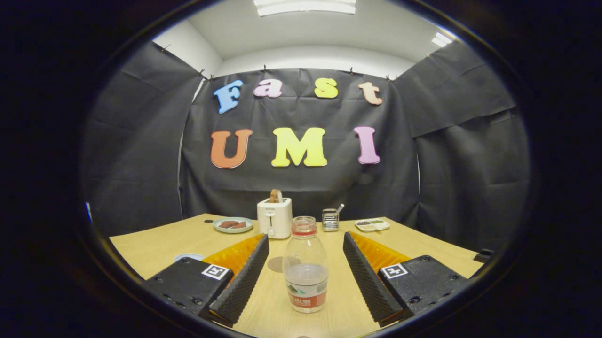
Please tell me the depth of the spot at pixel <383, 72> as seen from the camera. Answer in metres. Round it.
1.13 m.
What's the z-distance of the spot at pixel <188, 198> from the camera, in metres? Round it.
0.85 m.
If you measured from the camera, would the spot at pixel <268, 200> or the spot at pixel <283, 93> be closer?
The spot at pixel <268, 200>.
